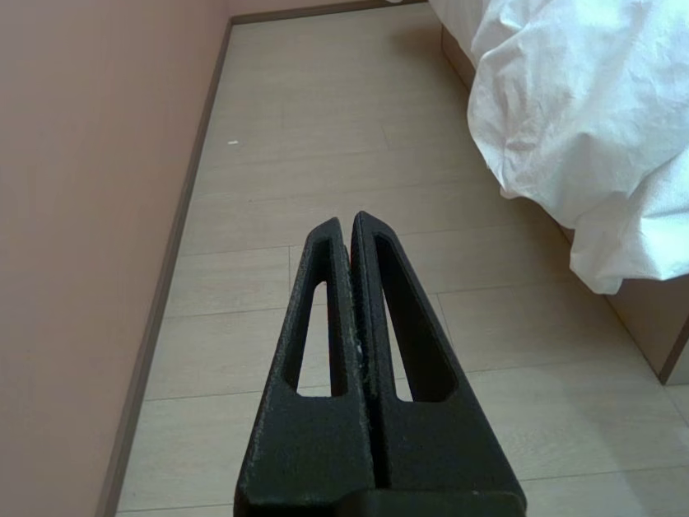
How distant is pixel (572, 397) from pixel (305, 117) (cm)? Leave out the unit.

117.8

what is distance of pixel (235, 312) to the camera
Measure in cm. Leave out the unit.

107.8

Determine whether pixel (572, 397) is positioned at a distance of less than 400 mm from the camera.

no

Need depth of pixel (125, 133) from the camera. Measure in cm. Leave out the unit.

99.3

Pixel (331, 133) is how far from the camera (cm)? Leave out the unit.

161.7

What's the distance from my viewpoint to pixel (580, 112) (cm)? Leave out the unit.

52.8

